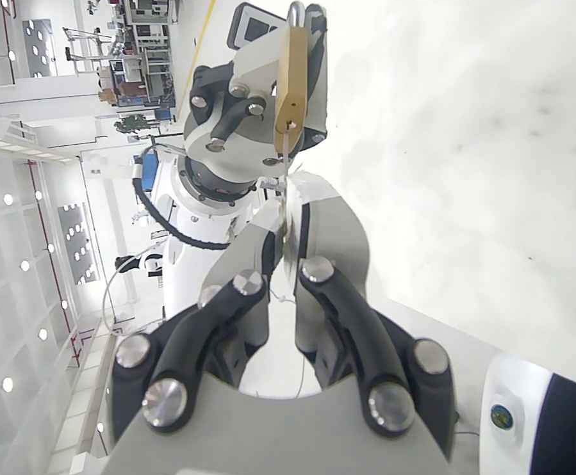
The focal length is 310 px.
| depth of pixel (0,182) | 4.54 m |
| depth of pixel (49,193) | 5.54 m |
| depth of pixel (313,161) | 0.52 m |
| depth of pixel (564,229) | 0.23 m |
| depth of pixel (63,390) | 5.39 m |
